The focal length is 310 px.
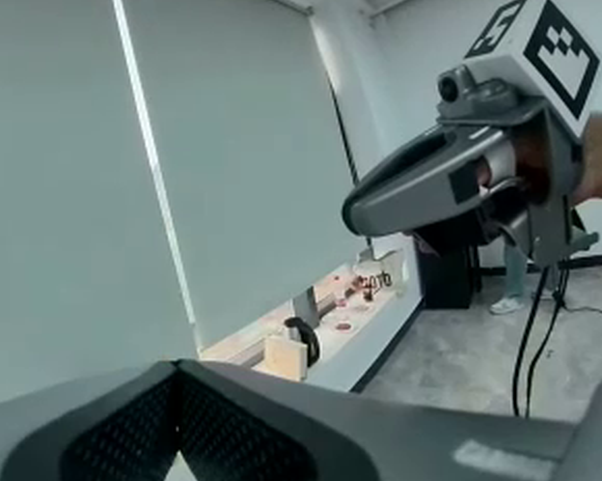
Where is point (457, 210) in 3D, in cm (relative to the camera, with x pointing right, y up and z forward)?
(9.4, 1.6, 19.6)

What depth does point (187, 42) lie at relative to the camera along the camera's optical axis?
127.9cm

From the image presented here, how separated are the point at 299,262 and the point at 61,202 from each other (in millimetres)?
1286

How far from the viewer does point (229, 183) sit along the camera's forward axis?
141.4 cm

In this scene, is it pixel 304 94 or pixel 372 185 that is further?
pixel 304 94

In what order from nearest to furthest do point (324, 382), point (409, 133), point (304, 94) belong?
1. point (324, 382)
2. point (304, 94)
3. point (409, 133)

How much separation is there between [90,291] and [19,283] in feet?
0.778

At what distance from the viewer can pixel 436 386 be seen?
1.839m

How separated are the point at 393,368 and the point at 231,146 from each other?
67.99 inches

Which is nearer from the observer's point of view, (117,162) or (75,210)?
(75,210)

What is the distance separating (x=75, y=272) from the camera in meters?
0.822

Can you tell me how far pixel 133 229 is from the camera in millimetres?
1008

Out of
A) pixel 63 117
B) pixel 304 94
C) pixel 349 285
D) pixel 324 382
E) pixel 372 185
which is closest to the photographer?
pixel 372 185

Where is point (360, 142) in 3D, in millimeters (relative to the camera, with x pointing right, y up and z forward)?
(484, 753, 2522)

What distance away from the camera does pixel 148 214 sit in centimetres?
106.1

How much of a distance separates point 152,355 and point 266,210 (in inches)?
35.26

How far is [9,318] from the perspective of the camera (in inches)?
25.08

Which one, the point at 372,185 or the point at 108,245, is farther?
the point at 108,245

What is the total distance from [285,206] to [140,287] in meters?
0.948

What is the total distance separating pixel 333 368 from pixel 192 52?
5.609 feet

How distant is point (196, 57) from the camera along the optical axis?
1.315 meters

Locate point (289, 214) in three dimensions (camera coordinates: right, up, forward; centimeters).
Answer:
(-5.9, 14.2, 177.1)

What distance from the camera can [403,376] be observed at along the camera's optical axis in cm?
201.0
